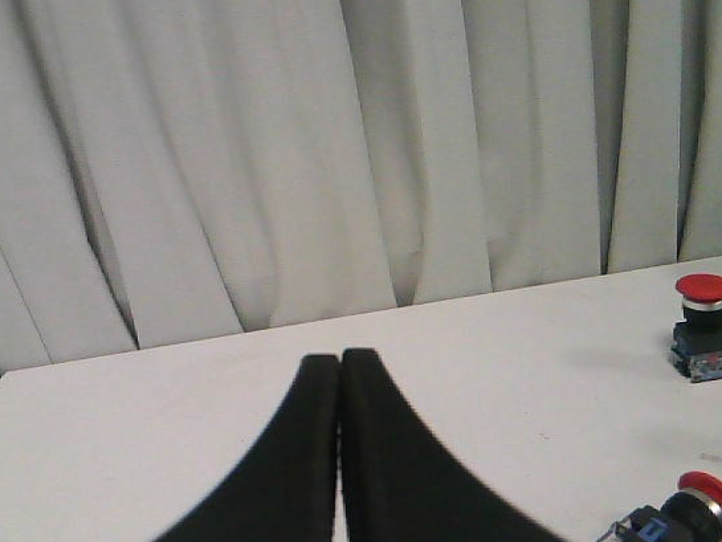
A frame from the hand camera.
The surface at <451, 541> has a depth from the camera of 6 cm.
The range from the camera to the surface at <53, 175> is 59 cm.
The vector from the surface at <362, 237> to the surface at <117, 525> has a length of 33 cm.
